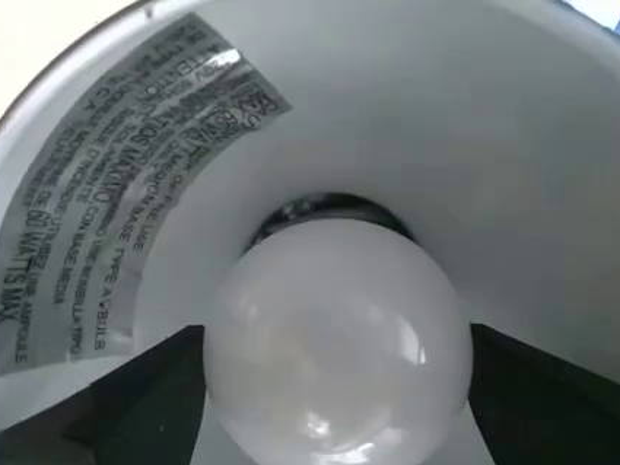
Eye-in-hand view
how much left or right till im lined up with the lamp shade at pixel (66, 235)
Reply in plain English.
It's 2.1 inches left.
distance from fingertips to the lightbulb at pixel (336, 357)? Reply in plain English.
0.8 inches in a straight line.
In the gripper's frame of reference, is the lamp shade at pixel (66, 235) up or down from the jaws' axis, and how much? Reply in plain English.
Go 1.2 inches up.
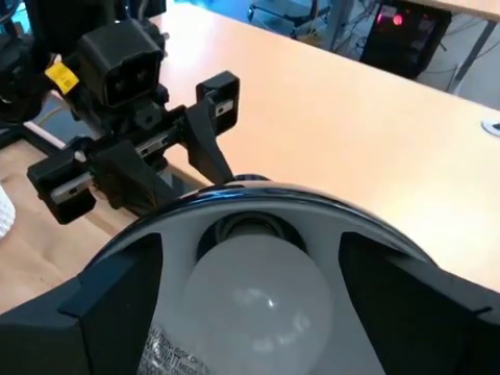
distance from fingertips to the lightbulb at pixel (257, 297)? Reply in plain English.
1.2 inches in a straight line.
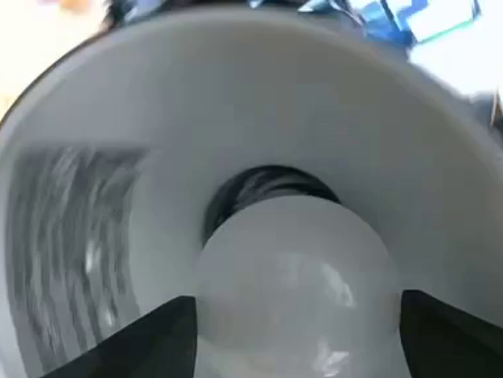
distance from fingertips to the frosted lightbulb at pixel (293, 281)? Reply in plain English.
0.4 inches in a straight line.
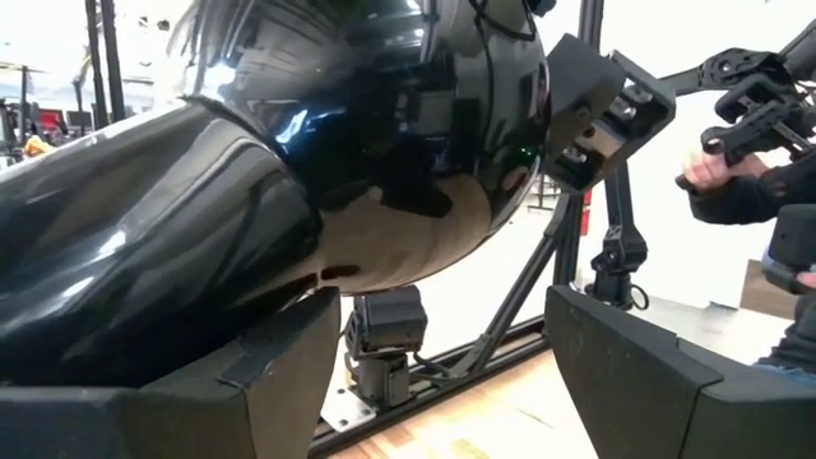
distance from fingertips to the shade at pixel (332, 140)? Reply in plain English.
2.0 inches in a straight line.
